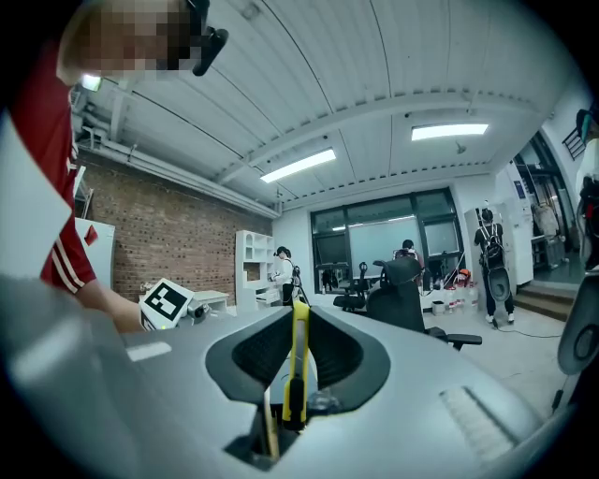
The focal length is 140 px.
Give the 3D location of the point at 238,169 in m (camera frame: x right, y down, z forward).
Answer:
(-1.035, -1.095, 2.040)

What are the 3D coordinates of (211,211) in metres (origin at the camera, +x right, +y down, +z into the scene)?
(-1.758, -0.495, 2.426)

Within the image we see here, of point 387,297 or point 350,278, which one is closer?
point 387,297

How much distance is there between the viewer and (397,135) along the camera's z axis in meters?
1.566

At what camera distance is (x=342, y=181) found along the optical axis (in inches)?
114.93

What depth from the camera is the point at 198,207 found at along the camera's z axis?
7.240 ft

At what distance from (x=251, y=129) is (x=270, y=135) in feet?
0.862

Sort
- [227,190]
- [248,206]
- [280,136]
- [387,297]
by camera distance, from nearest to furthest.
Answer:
[387,297], [280,136], [227,190], [248,206]

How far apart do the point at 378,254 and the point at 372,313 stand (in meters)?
2.764

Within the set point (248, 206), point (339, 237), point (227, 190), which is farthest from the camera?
point (339, 237)

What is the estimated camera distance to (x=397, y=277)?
1.967 ft

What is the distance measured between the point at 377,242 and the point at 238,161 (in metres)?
3.224

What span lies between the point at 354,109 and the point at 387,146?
97.8cm

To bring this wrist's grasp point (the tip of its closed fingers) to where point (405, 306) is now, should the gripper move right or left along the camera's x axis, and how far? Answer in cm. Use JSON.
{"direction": "right", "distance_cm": 60.7}

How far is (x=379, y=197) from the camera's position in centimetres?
305.1

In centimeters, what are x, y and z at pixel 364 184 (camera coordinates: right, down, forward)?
(137.5, -117.0, 287.5)

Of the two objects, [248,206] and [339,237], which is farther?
[339,237]

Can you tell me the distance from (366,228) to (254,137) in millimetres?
2898

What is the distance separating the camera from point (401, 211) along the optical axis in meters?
2.827

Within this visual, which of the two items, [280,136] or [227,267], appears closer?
[280,136]

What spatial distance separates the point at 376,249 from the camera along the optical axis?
299.1 centimetres

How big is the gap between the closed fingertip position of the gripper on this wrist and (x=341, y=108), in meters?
2.016

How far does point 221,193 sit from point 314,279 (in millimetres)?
2757

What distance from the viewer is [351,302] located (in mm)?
2320

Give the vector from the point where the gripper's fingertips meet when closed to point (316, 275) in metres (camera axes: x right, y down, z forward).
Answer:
(0.372, 0.908, 3.381)

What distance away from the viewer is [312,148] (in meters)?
1.955

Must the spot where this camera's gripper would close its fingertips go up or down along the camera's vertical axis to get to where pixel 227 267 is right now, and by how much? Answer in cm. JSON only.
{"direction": "down", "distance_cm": 54.3}
